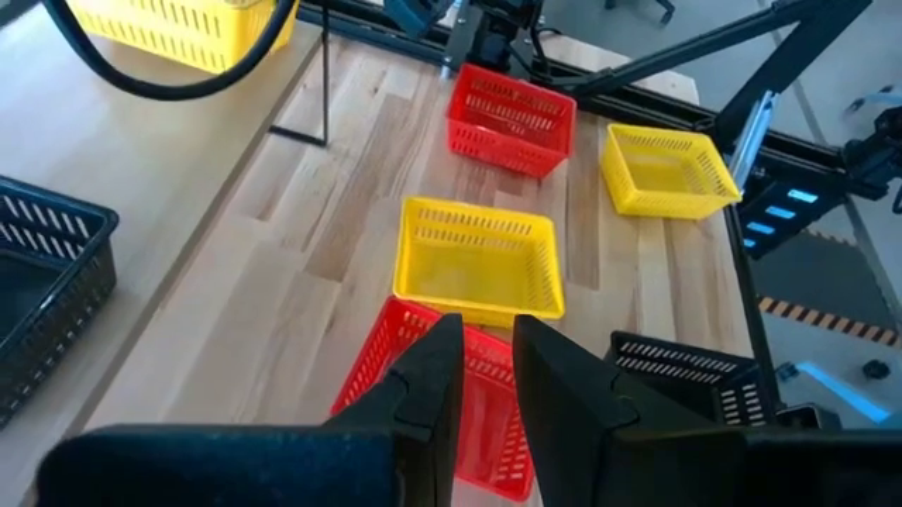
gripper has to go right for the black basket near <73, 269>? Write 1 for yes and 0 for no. 0
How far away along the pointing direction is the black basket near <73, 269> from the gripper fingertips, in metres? 0.087 metres
